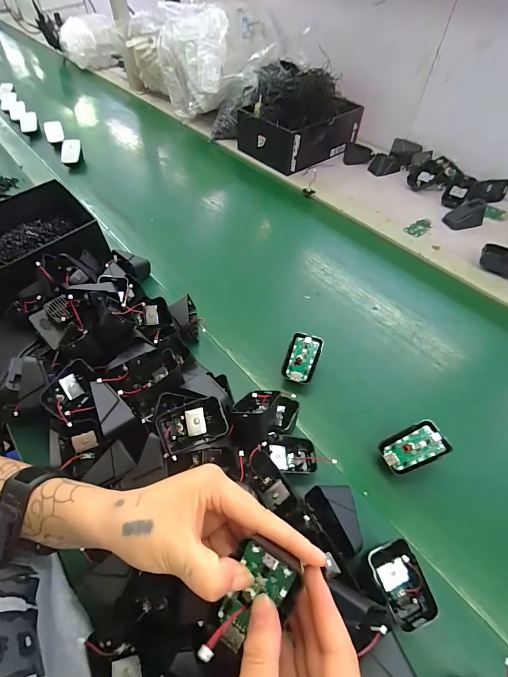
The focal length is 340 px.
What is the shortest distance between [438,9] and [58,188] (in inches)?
38.92

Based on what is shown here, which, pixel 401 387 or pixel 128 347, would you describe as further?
pixel 401 387

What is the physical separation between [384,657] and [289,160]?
880mm

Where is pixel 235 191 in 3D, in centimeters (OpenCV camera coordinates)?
(-4.9, -33.6, 81.8)

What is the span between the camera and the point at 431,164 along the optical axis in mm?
820

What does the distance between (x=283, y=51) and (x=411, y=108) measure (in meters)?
0.344

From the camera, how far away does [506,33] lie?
69.3cm

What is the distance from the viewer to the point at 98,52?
1285mm

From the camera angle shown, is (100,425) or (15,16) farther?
(15,16)

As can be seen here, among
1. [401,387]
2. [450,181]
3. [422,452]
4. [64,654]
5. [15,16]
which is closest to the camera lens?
[64,654]

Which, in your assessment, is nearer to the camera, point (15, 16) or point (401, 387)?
point (401, 387)

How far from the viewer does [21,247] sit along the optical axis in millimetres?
546

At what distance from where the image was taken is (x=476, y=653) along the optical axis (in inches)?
11.77

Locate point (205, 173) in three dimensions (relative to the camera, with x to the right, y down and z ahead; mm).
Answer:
(-129, -406, 873)

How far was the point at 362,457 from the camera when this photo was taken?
0.414 meters

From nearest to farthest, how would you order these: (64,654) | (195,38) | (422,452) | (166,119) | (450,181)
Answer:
(64,654), (422,452), (450,181), (195,38), (166,119)

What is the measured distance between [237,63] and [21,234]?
27.96 inches

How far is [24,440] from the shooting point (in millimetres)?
409

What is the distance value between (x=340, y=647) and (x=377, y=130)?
1.038 metres

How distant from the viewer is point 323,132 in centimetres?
84.3

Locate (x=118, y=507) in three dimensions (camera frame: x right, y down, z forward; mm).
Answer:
(-92, 115, 211)

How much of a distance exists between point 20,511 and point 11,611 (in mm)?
67

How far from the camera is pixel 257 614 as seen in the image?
0.183m
